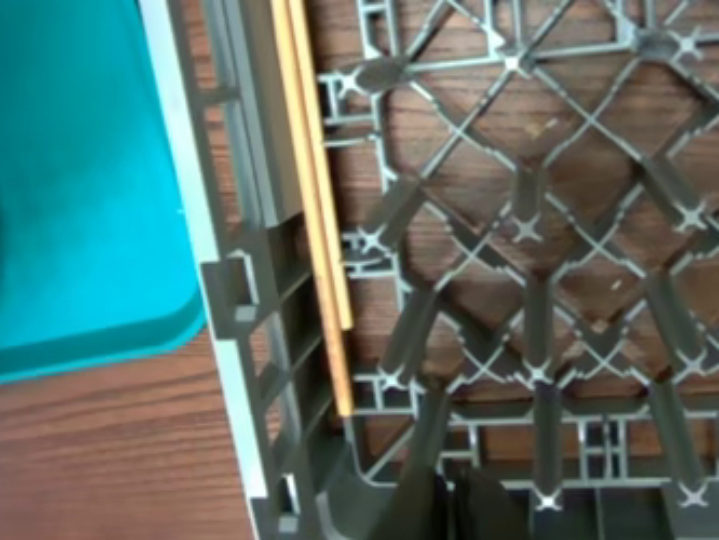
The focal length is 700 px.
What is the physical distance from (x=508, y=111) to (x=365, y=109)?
63 mm

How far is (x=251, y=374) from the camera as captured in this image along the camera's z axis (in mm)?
266

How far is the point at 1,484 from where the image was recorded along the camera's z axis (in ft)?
1.474

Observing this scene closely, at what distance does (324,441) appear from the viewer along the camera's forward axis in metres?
0.348

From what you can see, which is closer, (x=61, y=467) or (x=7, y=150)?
(x=7, y=150)

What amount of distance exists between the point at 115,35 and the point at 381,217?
16.9 cm

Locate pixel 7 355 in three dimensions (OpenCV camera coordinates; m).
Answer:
(-0.188, 0.045, 0.404)

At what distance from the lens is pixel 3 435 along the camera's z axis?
43.6 cm

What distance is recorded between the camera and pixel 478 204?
0.315 meters

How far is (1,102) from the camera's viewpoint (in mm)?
360

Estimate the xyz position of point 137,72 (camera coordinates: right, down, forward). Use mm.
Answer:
(-102, -92, 337)

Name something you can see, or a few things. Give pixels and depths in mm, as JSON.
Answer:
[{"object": "chopsticks", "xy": [303, 143], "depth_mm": 303}]

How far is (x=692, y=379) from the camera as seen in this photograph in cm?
31.7

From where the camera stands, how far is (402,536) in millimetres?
72

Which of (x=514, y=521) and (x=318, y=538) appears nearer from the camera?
(x=514, y=521)

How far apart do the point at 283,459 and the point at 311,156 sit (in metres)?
0.127

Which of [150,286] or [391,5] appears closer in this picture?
[391,5]
